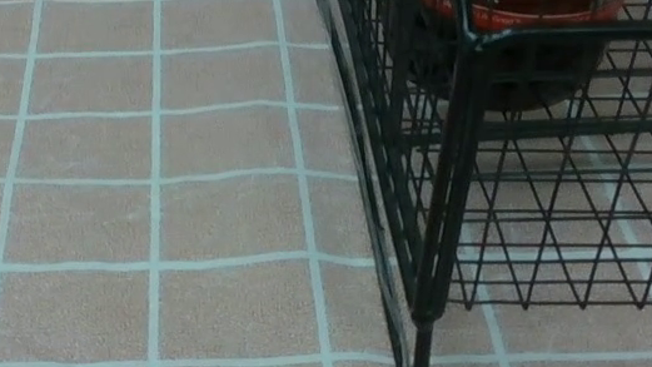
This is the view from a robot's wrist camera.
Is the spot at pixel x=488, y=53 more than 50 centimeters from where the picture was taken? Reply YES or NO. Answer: NO
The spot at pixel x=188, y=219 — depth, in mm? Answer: It's 356 millimeters away.
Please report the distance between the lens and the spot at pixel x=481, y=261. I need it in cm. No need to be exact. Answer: Close to 34 centimeters.
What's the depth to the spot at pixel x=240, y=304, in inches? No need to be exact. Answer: Close to 13 inches.
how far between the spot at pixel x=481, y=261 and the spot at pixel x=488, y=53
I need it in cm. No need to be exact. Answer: Around 12 centimeters.
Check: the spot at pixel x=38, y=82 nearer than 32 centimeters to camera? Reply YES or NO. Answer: NO
